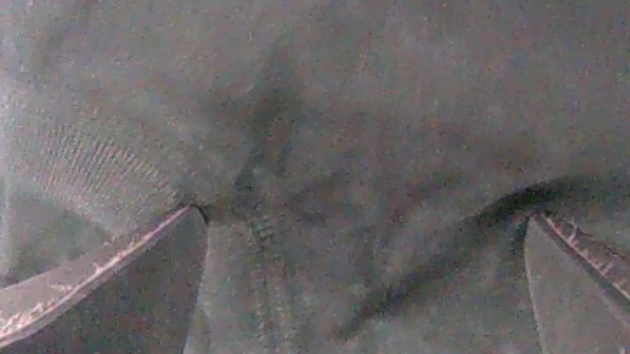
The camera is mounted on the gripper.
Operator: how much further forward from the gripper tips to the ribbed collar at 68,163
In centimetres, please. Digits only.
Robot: 1.1
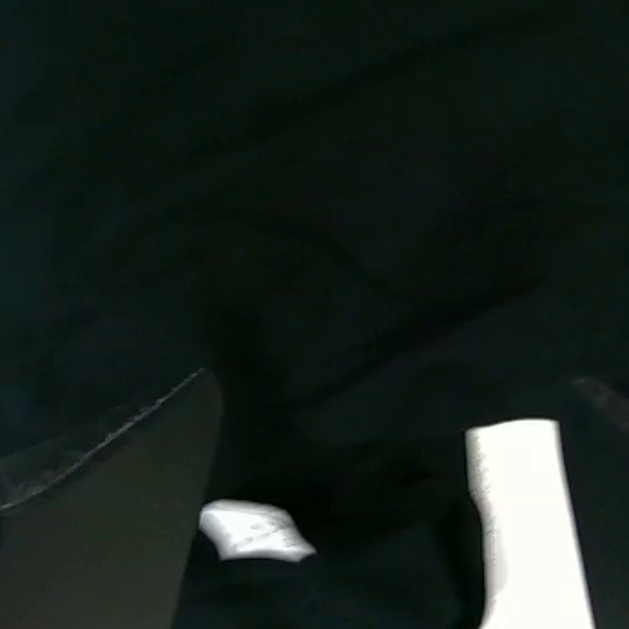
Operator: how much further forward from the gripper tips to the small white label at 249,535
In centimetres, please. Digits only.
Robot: 1.5
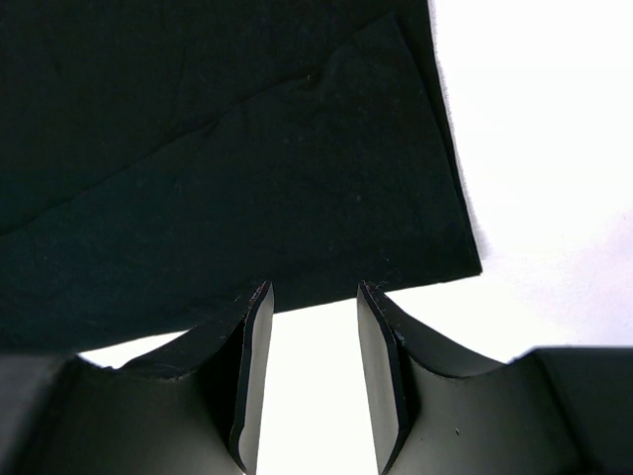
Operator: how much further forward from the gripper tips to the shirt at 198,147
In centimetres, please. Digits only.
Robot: 12.0
